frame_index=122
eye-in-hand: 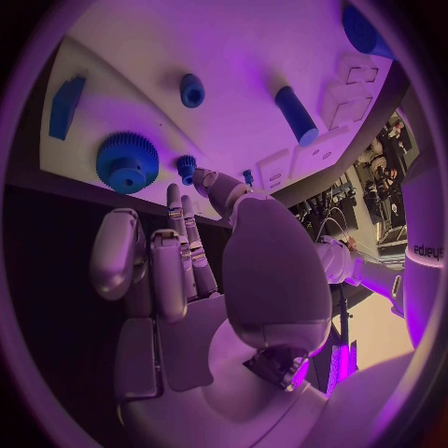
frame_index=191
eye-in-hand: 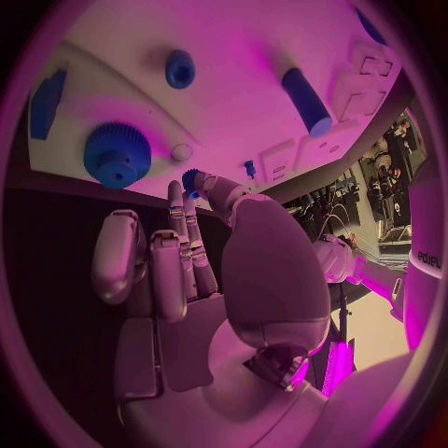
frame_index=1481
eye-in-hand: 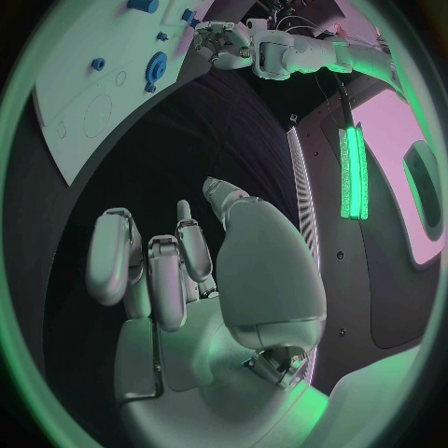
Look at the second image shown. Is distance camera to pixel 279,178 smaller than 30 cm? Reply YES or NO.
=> YES.
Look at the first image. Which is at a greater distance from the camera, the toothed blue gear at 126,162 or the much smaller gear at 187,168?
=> The much smaller gear.
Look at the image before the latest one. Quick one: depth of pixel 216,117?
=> 9.4 cm.
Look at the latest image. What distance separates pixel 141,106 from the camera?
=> 24.3 cm.
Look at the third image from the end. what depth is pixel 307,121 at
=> 6.4 cm.
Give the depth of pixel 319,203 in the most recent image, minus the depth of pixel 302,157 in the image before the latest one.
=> 125.6 cm.
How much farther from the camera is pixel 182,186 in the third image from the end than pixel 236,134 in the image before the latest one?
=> 6.0 cm.
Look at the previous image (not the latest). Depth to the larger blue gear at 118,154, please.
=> 7.4 cm.
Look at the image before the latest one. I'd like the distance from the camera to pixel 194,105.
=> 7.8 cm.
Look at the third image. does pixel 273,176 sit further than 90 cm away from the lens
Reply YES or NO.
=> YES.
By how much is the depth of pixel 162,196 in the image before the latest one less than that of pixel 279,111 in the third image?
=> 220.3 cm.
